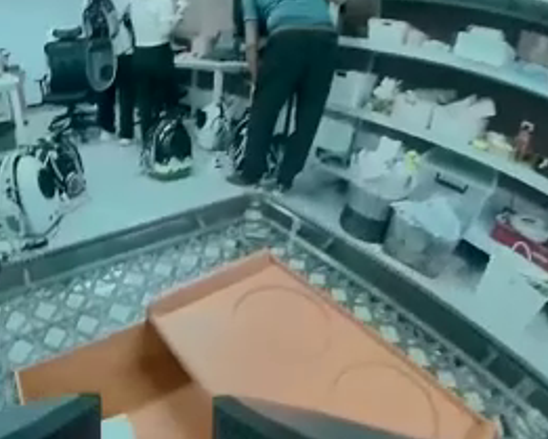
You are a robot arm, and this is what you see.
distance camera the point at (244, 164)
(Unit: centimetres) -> 213.0
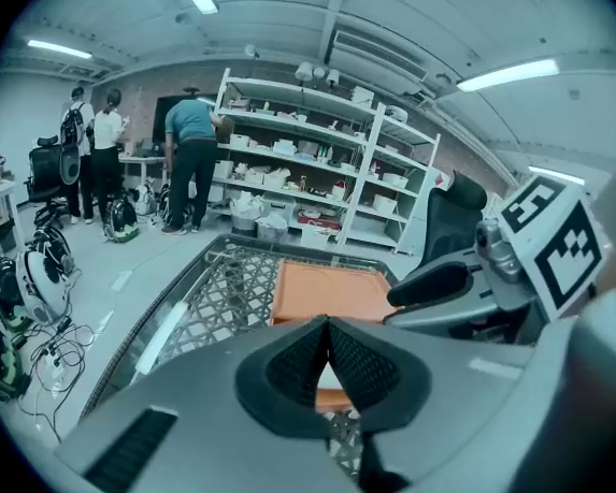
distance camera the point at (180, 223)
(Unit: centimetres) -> 155.3
